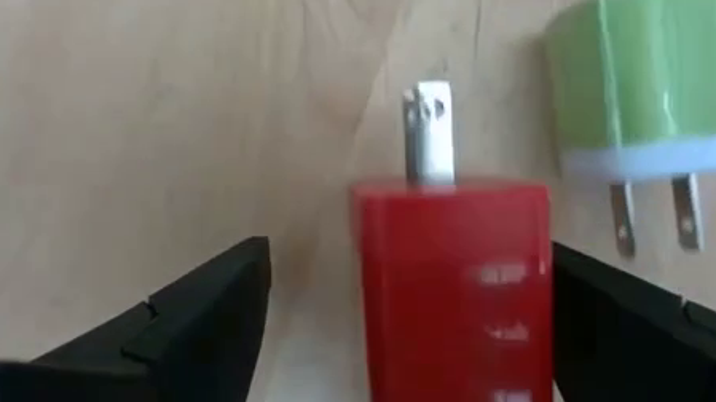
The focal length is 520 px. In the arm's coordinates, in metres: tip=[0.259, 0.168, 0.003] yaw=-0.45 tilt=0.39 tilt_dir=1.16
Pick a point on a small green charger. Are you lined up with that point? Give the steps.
Small green charger: at (654, 118)
Where the gripper would land: (392, 255)
Error right in the picture ≈ 0.045 m
Error up in the picture ≈ 0.026 m
Picture right, in the arm's axes = (cos(yaw), sin(yaw)) = (cos(-0.45), sin(-0.45)) = (0.900, -0.435)
Picture up, in the arm's axes = (-sin(yaw), cos(yaw)) = (0.435, 0.900)
Move = error right * picture right + error up * picture up = 0.045 * (0.900, -0.435) + 0.026 * (0.435, 0.900) = (0.052, 0.004) m
Target = tip + move = (0.259, 0.168) + (0.052, 0.004) = (0.311, 0.172) m
Length of the move = sqrt(0.052^2 + 0.004^2) = 0.052 m
Lined up (within 0.02 m)? 0.052 >= 0.02, so no
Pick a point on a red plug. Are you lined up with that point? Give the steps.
Red plug: at (453, 238)
Where the gripper would land: (392, 255)
Error right in the picture ≈ 0.006 m
Error up in the picture ≈ 0.006 m
Picture right, in the arm's axes = (cos(yaw), sin(yaw)) = (cos(-0.45), sin(-0.45)) = (0.900, -0.435)
Picture up, in the arm's axes = (-sin(yaw), cos(yaw)) = (0.435, 0.900)
Move = error right * picture right + error up * picture up = 0.006 * (0.900, -0.435) + 0.006 * (0.435, 0.900) = (0.008, 0.003) m
Target = tip + move = (0.259, 0.168) + (0.008, 0.003) = (0.267, 0.171) m
Length of the move = sqrt(0.008^2 + 0.003^2) = 0.009 m
Lined up (within 0.02 m)? 0.009 < 0.02, so yes
